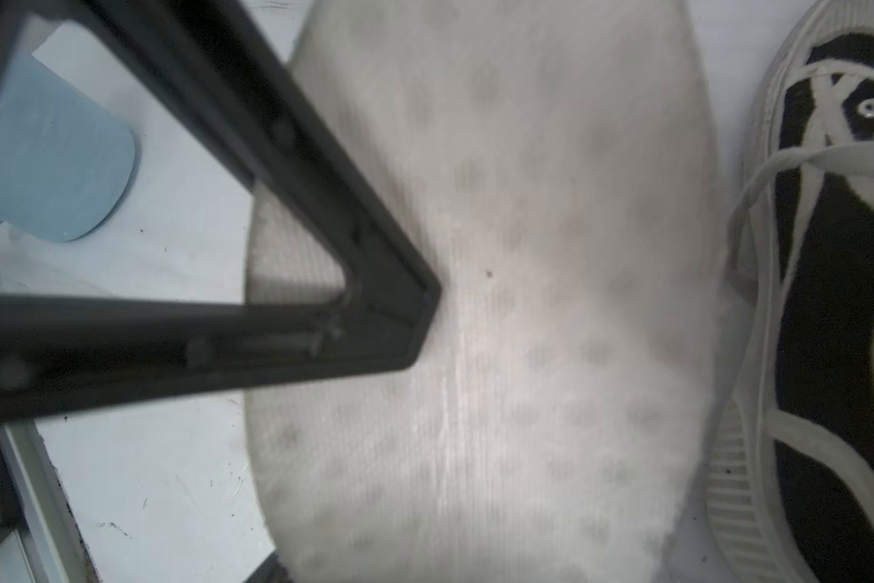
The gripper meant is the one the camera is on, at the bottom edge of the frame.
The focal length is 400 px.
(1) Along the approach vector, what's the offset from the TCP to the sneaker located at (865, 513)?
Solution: about 1.1 cm
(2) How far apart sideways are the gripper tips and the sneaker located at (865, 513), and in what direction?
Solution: right 10.9 cm
